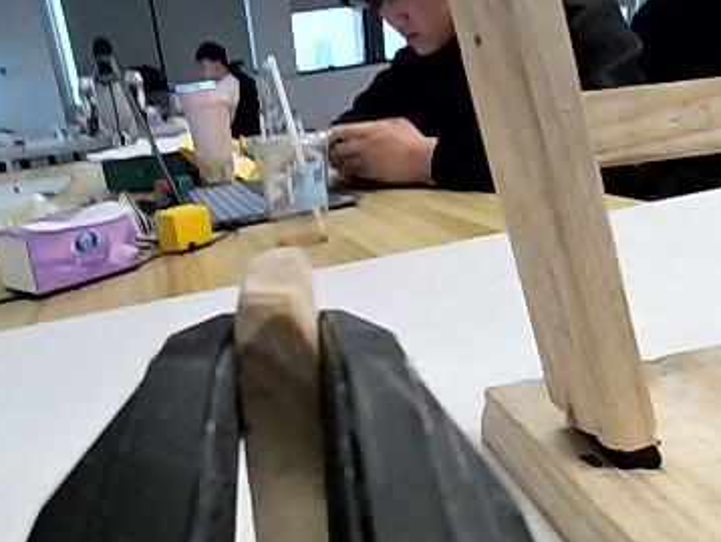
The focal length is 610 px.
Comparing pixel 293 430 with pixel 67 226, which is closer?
pixel 293 430

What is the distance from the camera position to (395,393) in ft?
0.252

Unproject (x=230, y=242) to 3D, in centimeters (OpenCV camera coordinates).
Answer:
(-13.5, -2.9, 61.9)

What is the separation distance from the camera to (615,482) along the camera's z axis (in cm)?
19.6

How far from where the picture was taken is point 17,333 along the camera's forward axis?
0.372 meters

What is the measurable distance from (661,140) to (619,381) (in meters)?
0.072

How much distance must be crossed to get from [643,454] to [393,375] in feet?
0.487

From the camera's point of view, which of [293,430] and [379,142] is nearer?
[293,430]

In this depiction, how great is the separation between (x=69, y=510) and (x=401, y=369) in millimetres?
44

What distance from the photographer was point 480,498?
0.210 feet

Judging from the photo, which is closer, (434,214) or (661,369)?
(661,369)

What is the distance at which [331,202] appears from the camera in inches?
29.98

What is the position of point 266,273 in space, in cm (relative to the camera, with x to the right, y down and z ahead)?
(-1.4, 0.0, 9.1)

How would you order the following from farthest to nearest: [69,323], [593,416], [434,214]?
[434,214] → [69,323] → [593,416]

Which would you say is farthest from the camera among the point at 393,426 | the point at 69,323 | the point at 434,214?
the point at 434,214

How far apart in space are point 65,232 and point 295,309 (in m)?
0.498

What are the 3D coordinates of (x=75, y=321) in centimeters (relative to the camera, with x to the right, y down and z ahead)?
(-19.1, 3.4, 38.5)

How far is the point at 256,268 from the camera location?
3.69 inches

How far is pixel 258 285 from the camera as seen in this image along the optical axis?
0.087 metres

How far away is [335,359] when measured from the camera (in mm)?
85

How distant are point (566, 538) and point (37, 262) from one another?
45.7 cm

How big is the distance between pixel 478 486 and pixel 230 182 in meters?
0.836

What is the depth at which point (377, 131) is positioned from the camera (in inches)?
32.78
